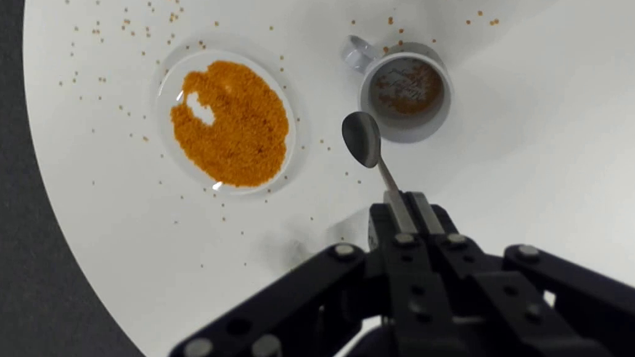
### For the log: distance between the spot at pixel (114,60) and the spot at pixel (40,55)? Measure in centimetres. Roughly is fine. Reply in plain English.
The real-world distance between the spot at pixel (114,60) and the spot at pixel (40,55) is approximately 11 centimetres.

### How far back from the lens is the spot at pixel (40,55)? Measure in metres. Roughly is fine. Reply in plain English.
Measured from the camera, the spot at pixel (40,55) is 0.57 metres away.

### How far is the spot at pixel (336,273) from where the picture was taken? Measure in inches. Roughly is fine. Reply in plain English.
From the viewpoint of this photo, the spot at pixel (336,273) is 4 inches away.

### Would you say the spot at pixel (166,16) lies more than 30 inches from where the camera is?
no

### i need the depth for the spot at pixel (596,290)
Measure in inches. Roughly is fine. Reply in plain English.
The distance from the camera to the spot at pixel (596,290) is 4 inches.

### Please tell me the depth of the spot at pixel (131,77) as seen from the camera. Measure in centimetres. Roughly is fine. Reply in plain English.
Relative to the camera, the spot at pixel (131,77) sits at a depth of 56 centimetres.

